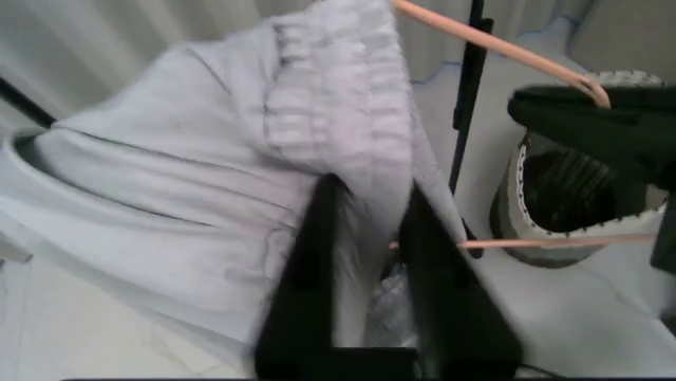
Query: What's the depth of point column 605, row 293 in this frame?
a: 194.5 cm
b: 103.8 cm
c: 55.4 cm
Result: b
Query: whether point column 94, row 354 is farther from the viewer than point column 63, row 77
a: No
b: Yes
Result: b
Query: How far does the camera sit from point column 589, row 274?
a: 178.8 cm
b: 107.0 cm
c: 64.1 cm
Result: b
